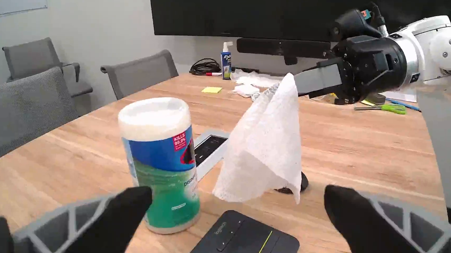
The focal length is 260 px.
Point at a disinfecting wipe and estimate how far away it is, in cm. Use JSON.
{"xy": [156, 135], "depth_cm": 34.5}
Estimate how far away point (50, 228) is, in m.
0.066
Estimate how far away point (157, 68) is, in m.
1.343
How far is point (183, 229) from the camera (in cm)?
43.0
